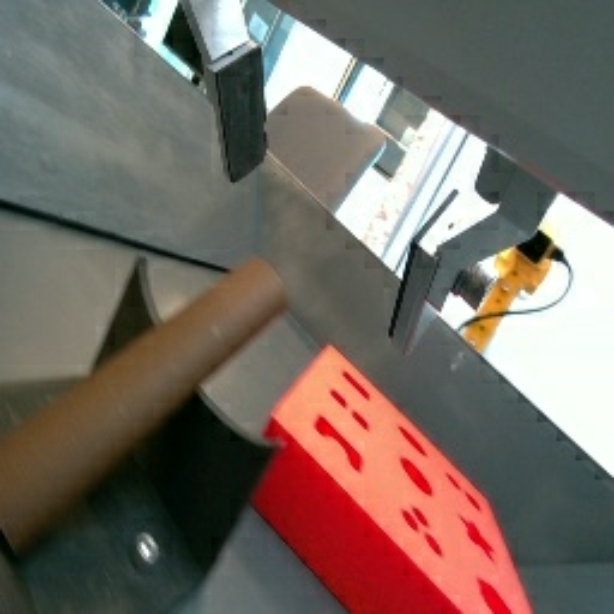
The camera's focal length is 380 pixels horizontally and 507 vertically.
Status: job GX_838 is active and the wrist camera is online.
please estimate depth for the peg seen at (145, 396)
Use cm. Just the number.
16.6

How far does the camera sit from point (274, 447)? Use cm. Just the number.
17.5

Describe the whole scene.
The view looks down at an angle into a grey, metal-looking enclosure holding a brown cylindrical rod on a dark curved holder and a red block with shaped cutouts. Two gripper fingers reach in from the top and right. Beyond the enclosure's edge are a brown chair-like shape, a yellow piece of equipment with a black cable, and a bright background.

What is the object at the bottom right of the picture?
It is a red block with variously shaped holes or slots in its top face.

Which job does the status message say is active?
The active job is GX_838.

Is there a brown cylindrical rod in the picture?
Yes, a brown cylindrical rod is in view.

